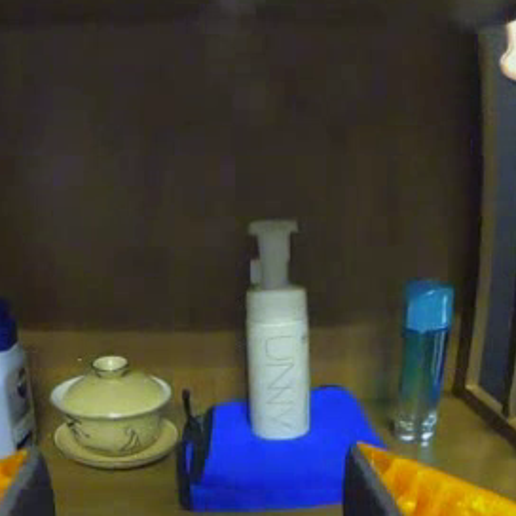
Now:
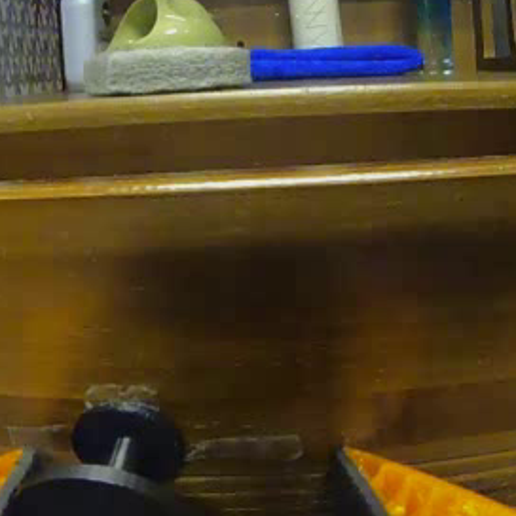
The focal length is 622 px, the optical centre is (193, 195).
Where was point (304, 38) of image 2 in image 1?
[264, 415]
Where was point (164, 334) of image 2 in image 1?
out of view
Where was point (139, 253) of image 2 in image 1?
out of view
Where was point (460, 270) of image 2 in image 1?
out of view
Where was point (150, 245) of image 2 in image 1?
out of view
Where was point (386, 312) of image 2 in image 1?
out of view
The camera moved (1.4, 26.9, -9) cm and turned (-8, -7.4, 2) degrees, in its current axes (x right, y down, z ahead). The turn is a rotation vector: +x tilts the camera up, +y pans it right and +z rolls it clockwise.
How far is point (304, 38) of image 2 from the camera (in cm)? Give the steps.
Match in image 1: (264, 415)
Lens distortion: too large to triangulate
Depth by eye ~ 51.6 cm
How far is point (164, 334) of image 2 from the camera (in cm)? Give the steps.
Match in image 1: out of view, so can't triangulate
Depth by eye ~ 13.6 cm
